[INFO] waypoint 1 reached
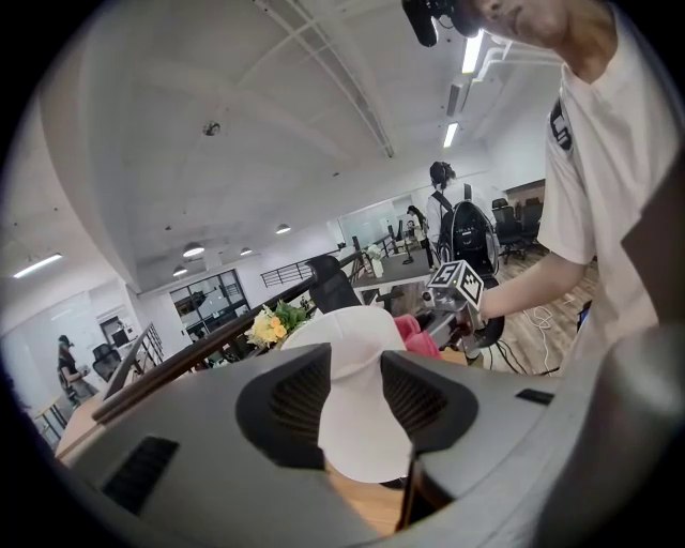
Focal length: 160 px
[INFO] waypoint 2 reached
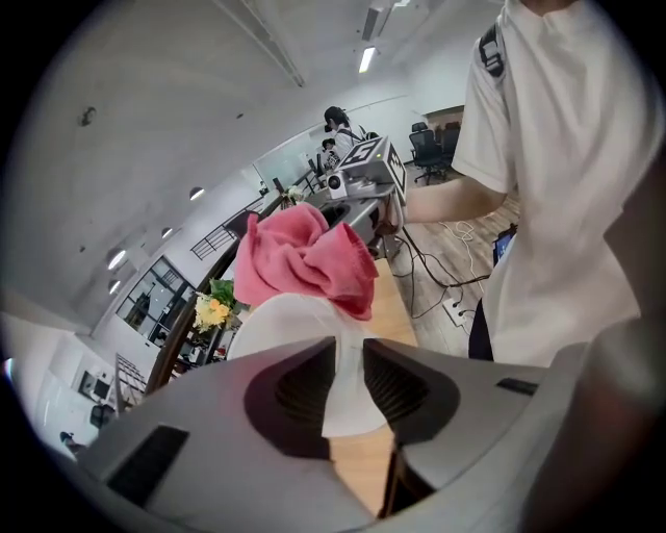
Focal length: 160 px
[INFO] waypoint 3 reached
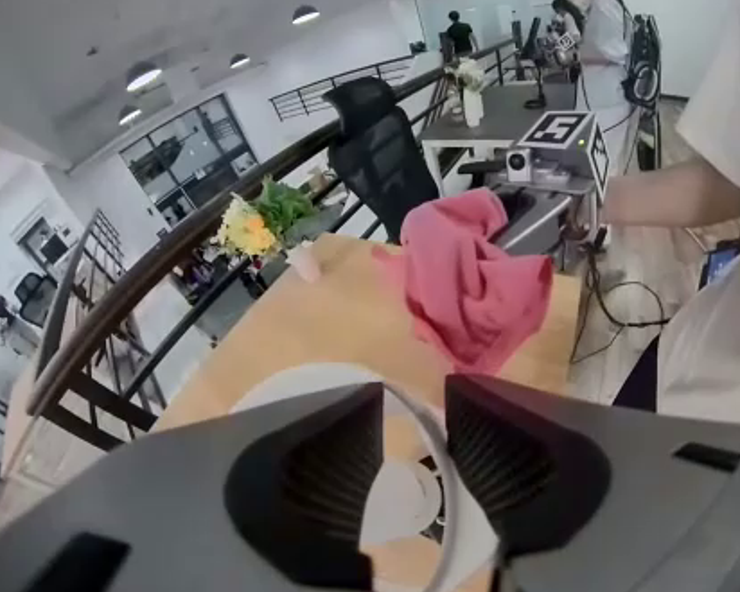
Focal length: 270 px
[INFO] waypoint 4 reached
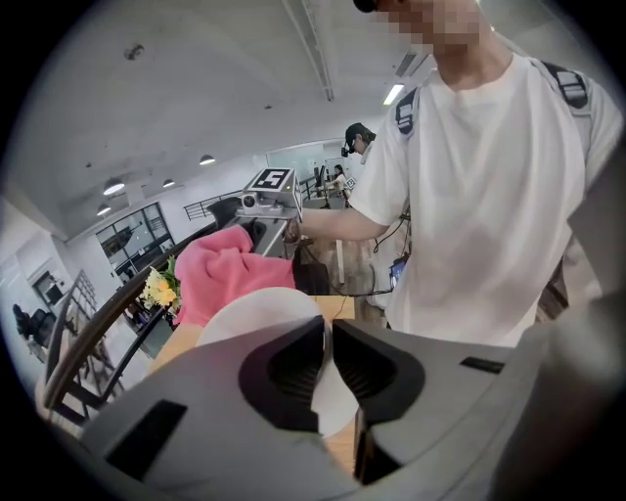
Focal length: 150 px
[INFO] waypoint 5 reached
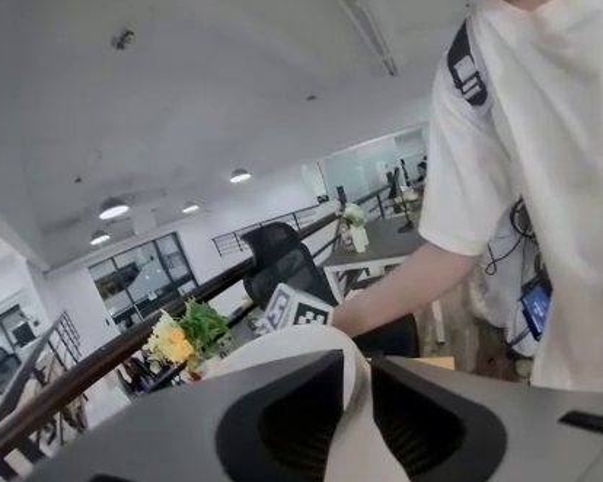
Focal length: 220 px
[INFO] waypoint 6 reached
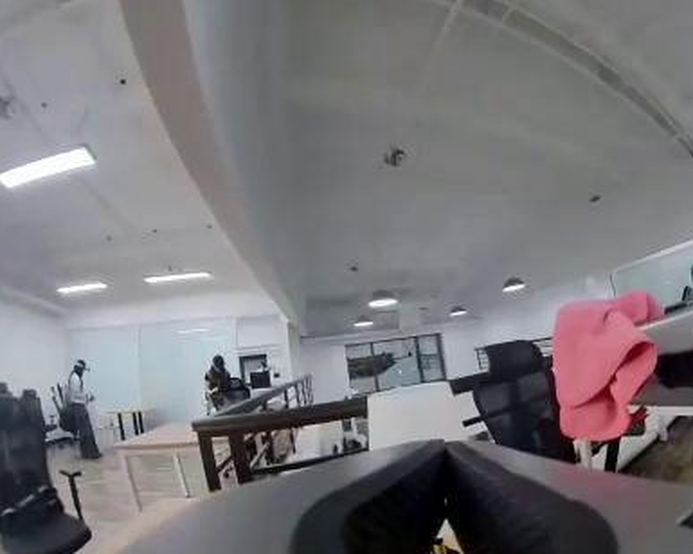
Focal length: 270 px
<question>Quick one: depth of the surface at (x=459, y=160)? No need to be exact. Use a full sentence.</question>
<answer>The depth of the surface at (x=459, y=160) is 3.1 m.</answer>
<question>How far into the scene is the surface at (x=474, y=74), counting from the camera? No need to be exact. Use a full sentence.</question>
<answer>The camera sees the surface at (x=474, y=74) at a depth of 2.0 m.</answer>
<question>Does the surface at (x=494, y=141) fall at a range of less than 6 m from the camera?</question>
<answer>yes</answer>
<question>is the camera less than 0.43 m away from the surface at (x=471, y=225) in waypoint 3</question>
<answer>yes</answer>
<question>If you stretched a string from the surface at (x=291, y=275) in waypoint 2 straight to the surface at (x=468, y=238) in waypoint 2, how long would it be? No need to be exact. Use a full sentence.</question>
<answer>The direct distance between the surface at (x=291, y=275) in waypoint 2 and the surface at (x=468, y=238) in waypoint 2 works out to 2.0 m.</answer>
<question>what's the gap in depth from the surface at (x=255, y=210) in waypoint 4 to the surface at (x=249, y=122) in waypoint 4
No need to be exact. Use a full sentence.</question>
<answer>How much farther the surface at (x=249, y=122) in waypoint 4 is than the surface at (x=255, y=210) in waypoint 4 from the camera: 3.1 m.</answer>
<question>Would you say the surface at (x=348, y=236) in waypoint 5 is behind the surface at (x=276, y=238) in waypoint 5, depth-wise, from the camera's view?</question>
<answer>yes</answer>
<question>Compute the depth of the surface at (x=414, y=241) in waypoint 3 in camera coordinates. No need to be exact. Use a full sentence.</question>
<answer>The distance between the lens and the surface at (x=414, y=241) in waypoint 3 is 0.2 m.</answer>
